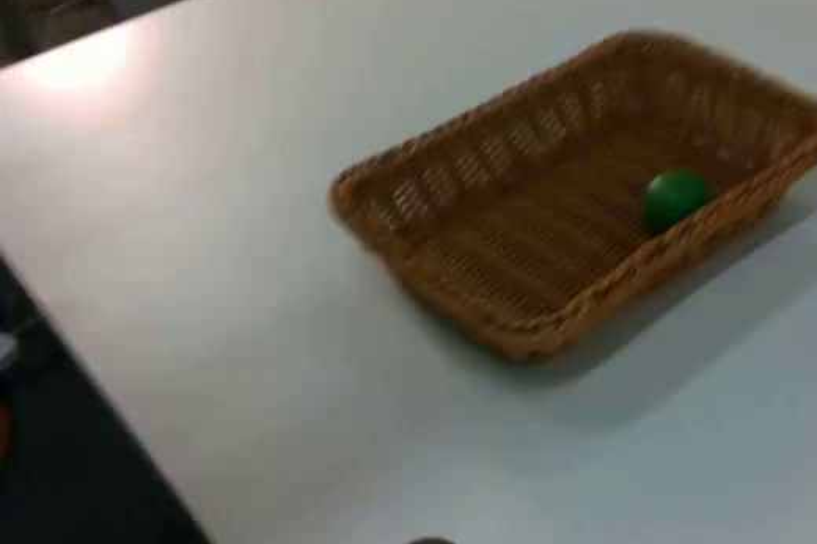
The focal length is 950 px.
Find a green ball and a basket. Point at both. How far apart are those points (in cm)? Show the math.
Green ball: at (679, 192), depth ≈ 58.5 cm
Basket: at (505, 216), depth ≈ 64.1 cm
Gap across the image ≈ 10.6 cm
Depth gap = 64.1 - 58.5 = 5.6 cm
Straight-line distance = √(gap across the image² + depth gap²) = √(10.6² + 5.6²) = 12.0 cm
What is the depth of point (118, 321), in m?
0.605
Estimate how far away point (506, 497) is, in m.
0.489
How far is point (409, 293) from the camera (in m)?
0.608
